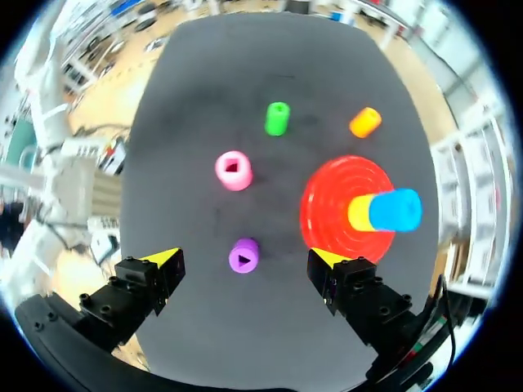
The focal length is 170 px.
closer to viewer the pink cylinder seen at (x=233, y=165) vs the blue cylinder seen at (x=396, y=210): the blue cylinder
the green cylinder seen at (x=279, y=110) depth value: 20.7 cm
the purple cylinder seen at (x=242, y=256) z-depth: 18.0 cm
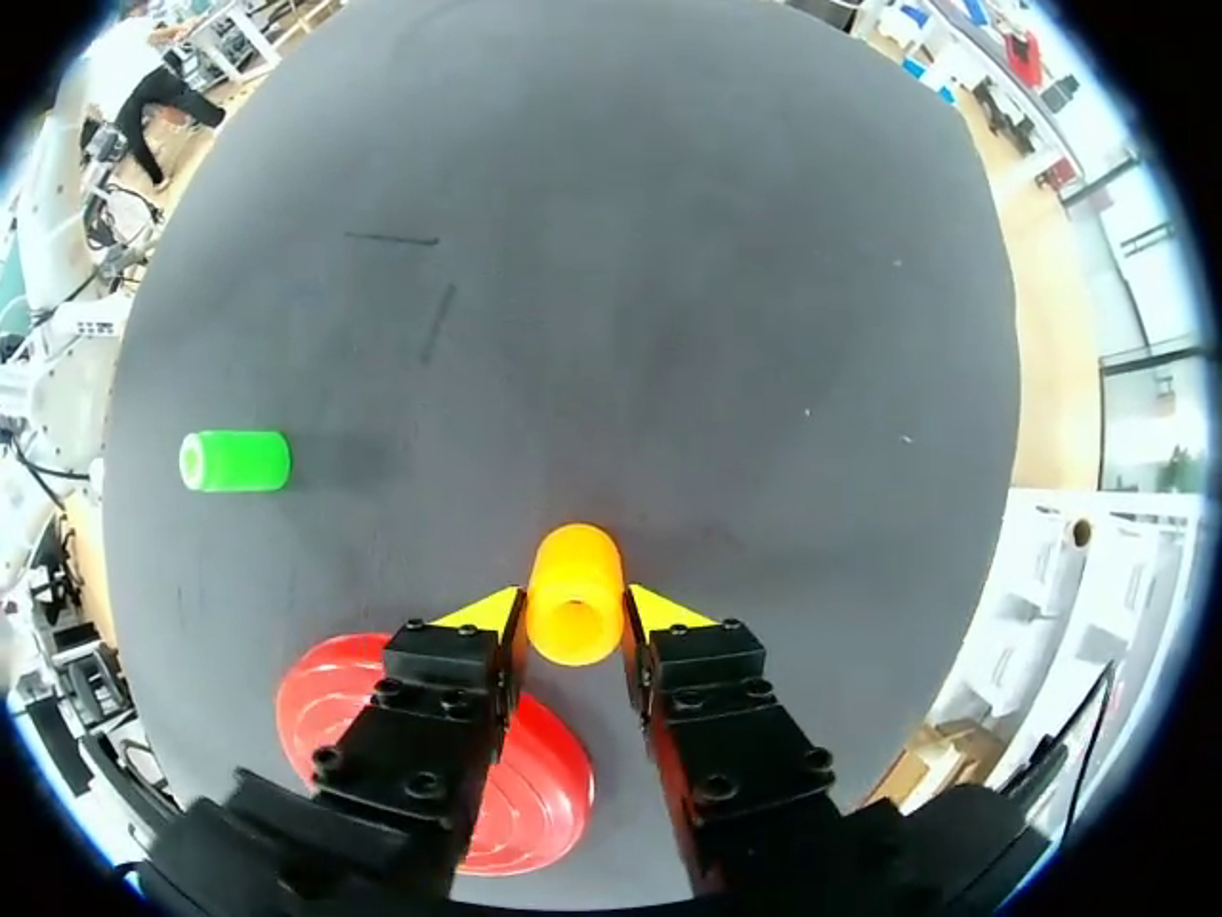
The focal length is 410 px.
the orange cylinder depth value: 11.1 cm
